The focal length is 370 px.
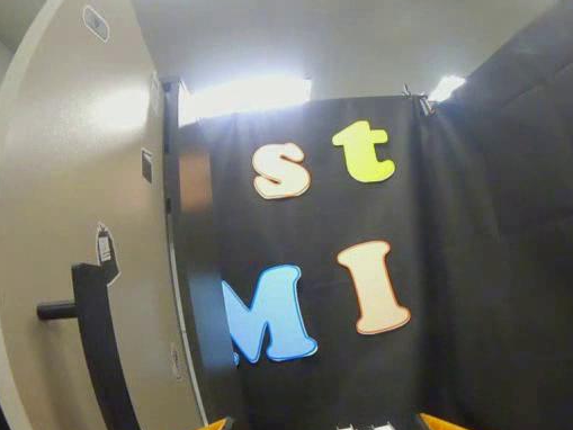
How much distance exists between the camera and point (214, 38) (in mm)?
2104

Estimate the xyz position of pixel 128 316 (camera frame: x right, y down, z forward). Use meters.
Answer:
(-0.138, 0.094, 0.280)

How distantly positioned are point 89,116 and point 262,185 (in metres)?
0.86

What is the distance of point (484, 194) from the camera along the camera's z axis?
0.86 m

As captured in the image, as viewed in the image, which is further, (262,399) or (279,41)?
(279,41)

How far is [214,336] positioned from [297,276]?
0.48 meters

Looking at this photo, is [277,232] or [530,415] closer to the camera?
[530,415]

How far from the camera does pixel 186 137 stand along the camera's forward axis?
54.5 cm

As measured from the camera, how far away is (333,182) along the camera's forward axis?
1.11 metres

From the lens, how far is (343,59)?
2.33 meters

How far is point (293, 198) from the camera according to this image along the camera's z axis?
109.1 centimetres

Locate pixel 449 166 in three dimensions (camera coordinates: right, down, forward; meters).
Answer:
(0.491, -0.182, 1.016)

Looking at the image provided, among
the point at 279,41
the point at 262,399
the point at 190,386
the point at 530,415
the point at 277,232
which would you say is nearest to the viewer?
the point at 190,386

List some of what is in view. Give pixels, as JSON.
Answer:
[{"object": "door", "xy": [74, 274]}]

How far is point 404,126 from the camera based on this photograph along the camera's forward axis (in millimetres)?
1185

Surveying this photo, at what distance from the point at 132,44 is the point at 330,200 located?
0.82 m

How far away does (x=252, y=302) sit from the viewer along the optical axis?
3.160 feet

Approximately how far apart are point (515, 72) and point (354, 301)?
2.739ft
